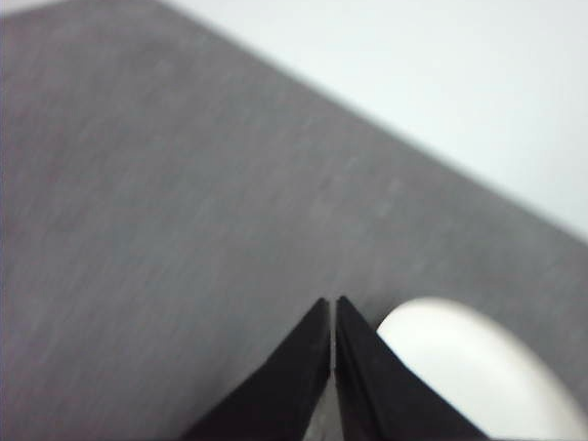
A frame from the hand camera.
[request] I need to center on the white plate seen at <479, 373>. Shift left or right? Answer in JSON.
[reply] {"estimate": "right"}
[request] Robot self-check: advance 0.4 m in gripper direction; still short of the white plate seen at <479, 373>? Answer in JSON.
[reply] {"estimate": false}
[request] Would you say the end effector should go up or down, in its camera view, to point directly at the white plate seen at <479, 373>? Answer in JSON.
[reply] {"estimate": "down"}
